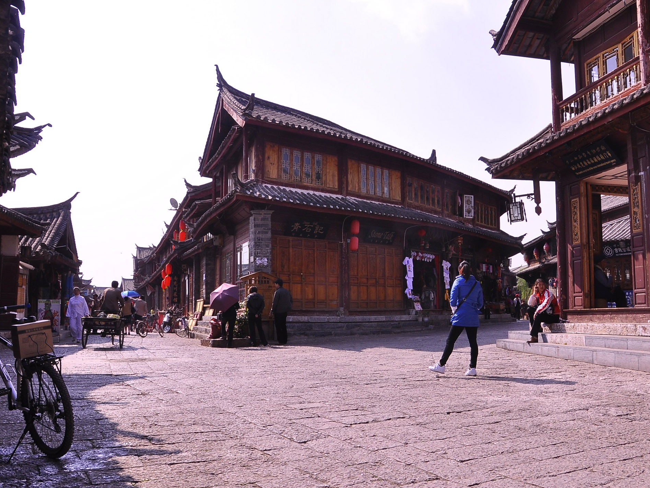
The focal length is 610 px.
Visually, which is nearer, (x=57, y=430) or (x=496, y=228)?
(x=57, y=430)

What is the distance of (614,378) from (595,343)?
8.55ft

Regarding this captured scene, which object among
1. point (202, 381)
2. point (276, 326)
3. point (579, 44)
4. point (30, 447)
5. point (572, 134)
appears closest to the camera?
point (30, 447)

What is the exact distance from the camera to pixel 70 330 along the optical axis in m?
21.2

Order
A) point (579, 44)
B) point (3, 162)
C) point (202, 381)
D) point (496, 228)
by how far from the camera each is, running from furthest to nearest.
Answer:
point (496, 228)
point (579, 44)
point (202, 381)
point (3, 162)

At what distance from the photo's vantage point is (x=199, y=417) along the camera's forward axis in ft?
18.5

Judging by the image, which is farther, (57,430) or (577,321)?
(577,321)

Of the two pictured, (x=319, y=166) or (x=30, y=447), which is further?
(x=319, y=166)

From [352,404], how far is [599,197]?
8.93 m

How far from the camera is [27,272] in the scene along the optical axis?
23375mm

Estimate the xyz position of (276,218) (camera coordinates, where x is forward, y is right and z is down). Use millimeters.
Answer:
(17836, -1398, -738)

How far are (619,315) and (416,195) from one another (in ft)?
41.4

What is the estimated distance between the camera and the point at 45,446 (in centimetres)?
440

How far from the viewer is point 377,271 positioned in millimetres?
19966

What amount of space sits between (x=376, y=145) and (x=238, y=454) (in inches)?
648

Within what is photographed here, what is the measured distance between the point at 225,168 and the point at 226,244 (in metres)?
3.10

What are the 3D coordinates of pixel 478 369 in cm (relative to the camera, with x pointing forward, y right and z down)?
(899, 229, 187)

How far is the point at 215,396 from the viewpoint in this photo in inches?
271

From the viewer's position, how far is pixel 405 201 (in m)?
21.8

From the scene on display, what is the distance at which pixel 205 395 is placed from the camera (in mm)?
6972

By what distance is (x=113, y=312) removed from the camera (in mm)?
18274

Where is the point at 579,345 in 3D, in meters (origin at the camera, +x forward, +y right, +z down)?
(10.49, 4.48, 1.79)

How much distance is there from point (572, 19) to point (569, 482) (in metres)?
11.6
